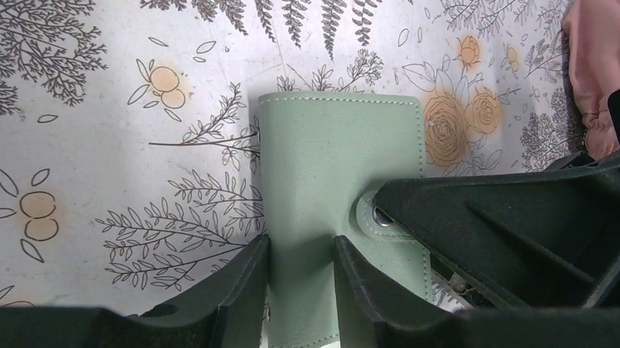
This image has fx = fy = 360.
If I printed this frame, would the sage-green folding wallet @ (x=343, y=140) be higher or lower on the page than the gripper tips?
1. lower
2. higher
2

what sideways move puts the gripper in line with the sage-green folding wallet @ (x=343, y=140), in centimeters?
Right 1.7 cm.

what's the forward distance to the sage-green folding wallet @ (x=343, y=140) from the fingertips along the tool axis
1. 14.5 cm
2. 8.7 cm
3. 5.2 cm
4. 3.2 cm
4

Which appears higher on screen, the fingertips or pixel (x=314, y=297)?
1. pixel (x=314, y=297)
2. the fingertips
2

